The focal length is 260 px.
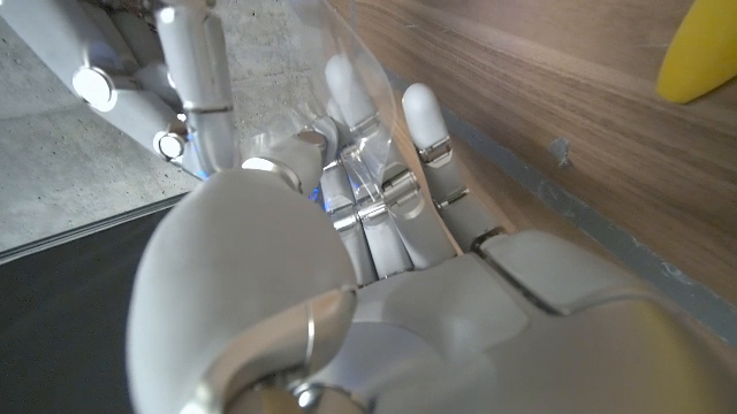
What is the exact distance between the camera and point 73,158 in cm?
60.3

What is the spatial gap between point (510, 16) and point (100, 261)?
0.79m

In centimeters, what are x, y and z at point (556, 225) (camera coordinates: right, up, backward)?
(15.5, -0.9, -20.5)

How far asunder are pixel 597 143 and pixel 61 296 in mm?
815

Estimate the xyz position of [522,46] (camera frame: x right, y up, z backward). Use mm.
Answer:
(120, 116, -194)

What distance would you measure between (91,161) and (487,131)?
0.86m

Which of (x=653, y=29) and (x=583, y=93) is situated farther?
(x=583, y=93)

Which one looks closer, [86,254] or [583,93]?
[583,93]

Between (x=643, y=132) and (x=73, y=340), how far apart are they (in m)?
0.73

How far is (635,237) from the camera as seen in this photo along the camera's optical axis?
16.0 cm

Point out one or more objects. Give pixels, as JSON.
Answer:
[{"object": "clear plastic screen protector", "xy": [344, 109]}]

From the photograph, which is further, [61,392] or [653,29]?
[61,392]

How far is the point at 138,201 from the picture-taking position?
28.18 inches

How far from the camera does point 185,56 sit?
8.7 centimetres

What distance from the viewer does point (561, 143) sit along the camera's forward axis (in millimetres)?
186

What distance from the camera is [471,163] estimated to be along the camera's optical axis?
0.902 feet

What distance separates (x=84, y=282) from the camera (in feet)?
1.67

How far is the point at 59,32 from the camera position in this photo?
100mm
